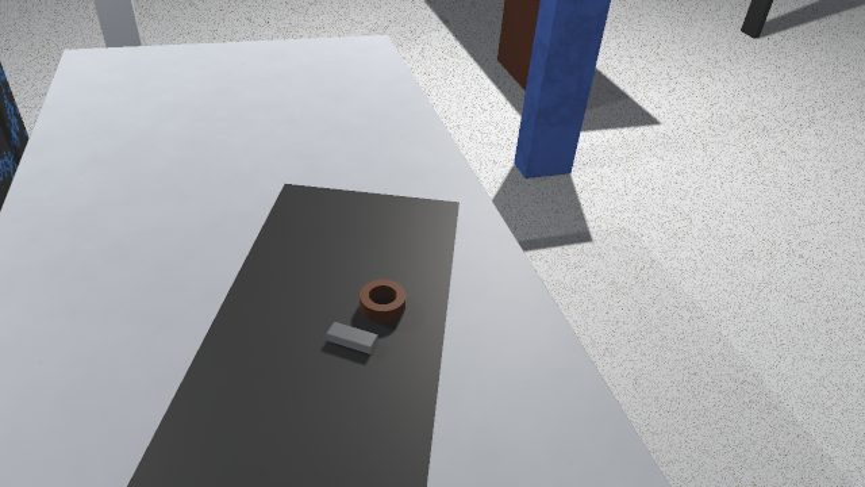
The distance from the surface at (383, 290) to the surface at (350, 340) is 8.6 cm.
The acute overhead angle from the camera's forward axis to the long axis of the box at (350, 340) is 74°.
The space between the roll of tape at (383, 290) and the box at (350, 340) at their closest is 2.6 cm.
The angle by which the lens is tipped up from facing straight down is 52°.
